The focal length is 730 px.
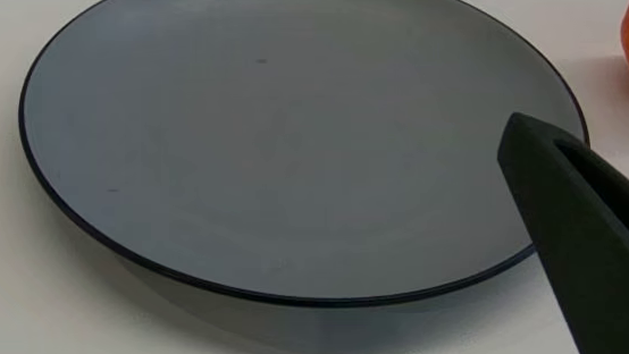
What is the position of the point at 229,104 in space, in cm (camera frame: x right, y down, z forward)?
(-3.8, -3.1, 31.8)

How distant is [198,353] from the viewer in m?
0.229

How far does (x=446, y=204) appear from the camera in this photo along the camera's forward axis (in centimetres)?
28.6

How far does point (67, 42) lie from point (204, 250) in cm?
12.8

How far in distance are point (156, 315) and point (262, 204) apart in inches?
2.46

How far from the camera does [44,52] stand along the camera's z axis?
0.303 m

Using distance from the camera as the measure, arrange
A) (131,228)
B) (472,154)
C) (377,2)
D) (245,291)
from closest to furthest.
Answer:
(245,291) → (131,228) → (472,154) → (377,2)

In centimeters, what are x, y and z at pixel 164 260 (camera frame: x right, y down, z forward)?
(-4.9, 2.7, 23.6)

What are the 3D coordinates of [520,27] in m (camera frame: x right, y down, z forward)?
(0.104, -0.078, 0.403)

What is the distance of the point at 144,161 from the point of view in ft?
0.930

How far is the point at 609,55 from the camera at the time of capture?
0.390 meters

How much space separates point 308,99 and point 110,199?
10.7 centimetres

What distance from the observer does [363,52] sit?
14.01 inches

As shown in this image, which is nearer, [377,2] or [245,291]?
[245,291]

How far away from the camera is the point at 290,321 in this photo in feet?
0.797

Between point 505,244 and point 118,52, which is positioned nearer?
point 505,244

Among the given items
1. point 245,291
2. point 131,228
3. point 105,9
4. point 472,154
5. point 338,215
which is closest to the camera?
point 245,291

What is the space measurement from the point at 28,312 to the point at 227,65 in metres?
0.155

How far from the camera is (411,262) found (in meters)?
0.259

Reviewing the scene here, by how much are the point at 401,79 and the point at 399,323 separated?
0.133 m

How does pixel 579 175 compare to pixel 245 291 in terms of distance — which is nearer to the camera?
pixel 579 175

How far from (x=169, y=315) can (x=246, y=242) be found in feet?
0.132

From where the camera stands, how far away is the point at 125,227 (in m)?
0.246
